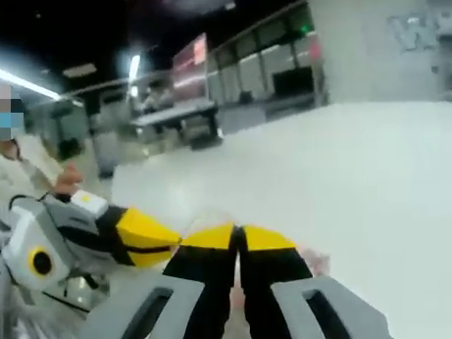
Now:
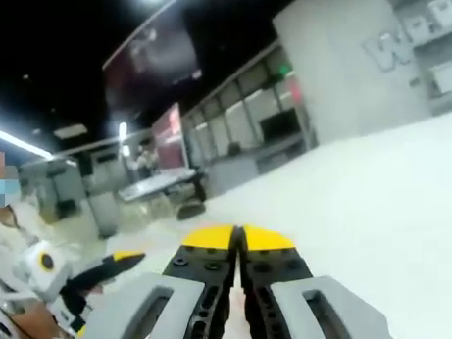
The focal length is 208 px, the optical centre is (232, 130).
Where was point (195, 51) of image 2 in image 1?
out of view
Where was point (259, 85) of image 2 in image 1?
[277, 40]
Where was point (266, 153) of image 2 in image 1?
[276, 105]
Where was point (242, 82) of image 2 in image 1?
[260, 35]
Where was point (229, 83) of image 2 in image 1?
[248, 34]
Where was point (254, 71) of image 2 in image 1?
[274, 25]
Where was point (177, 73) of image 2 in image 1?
[208, 5]
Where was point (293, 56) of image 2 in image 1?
[316, 16]
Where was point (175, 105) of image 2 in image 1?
[202, 35]
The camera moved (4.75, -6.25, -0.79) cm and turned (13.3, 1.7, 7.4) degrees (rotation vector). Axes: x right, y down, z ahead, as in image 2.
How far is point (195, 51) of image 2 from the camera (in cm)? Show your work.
In image 1: out of view, so can't triangulate
Depth by eye: about 67.2 cm
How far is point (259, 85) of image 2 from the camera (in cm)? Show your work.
In image 1: (277, 40)
Lens distortion: too large to triangulate
Depth by eye: about 425.2 cm
